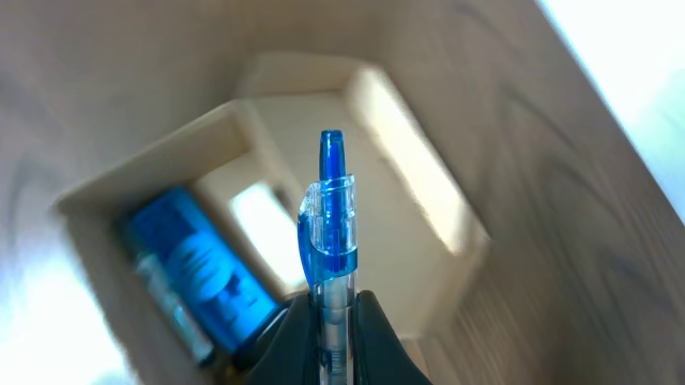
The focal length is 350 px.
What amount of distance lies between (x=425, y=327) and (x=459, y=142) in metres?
0.188

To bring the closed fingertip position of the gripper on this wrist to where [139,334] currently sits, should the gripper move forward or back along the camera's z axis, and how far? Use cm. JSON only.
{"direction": "forward", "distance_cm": 14.0}

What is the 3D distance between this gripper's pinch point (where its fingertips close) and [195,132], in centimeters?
19.8

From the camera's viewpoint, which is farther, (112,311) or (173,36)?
(173,36)

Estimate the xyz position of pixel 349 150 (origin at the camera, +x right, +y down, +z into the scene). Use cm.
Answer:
(1.0, -4.1, 34.8)

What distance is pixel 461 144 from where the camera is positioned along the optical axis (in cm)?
36.2

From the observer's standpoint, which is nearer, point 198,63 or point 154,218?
point 154,218

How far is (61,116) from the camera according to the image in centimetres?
32.8

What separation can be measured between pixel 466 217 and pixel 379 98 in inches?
5.79

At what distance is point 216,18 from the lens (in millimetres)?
359

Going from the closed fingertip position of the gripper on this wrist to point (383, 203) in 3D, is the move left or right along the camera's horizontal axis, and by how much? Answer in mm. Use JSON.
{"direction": "right", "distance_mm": 44}

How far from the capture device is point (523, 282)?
344 mm

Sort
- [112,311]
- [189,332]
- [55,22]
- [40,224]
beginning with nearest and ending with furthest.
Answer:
[112,311]
[189,332]
[40,224]
[55,22]

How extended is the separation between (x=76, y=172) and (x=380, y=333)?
35.9cm

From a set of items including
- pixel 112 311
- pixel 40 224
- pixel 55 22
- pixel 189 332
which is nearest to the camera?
pixel 112 311

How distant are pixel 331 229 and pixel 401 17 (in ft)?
1.200

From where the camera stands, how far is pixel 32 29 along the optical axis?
33.9 centimetres

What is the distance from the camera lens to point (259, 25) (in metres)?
0.362

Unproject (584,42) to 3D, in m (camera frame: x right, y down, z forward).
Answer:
(0.274, -0.166, 0.383)

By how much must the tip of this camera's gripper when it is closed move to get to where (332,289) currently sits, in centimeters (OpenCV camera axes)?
(-0.1, -1.1, -1.1)

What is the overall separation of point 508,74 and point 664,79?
13.8 cm

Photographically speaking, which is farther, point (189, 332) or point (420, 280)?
point (420, 280)

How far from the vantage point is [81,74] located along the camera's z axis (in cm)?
33.6

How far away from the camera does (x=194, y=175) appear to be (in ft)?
1.029

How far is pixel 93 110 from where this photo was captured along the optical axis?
0.332 metres

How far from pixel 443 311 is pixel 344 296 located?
281mm

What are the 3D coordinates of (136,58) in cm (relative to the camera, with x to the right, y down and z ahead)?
(-20.3, -13.3, 34.4)
